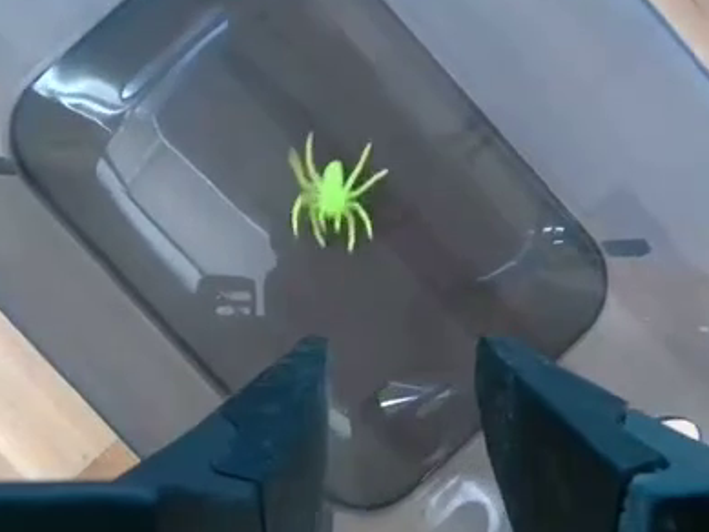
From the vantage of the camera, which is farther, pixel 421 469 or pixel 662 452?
pixel 421 469

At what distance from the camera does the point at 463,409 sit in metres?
0.192

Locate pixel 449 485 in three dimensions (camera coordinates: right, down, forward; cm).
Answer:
(3.1, 7.1, 19.3)

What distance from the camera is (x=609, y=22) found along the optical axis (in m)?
0.189

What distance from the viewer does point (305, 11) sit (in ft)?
0.600

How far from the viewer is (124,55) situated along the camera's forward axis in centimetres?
18.1

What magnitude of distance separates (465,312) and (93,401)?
0.398 ft

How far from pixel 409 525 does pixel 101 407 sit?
0.347 ft

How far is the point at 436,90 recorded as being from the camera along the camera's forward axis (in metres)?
0.186

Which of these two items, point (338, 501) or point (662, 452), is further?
point (338, 501)

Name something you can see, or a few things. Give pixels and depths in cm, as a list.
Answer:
- lime-green spider [339, 195]: 18.3 cm

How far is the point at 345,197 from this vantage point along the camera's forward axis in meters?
0.183

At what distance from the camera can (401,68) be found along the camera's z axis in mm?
185

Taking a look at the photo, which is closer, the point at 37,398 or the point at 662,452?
the point at 662,452

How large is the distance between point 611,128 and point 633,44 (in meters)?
0.028

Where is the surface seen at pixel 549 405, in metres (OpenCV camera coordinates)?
(0.025, 0.018, 0.076)

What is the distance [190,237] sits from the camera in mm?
185
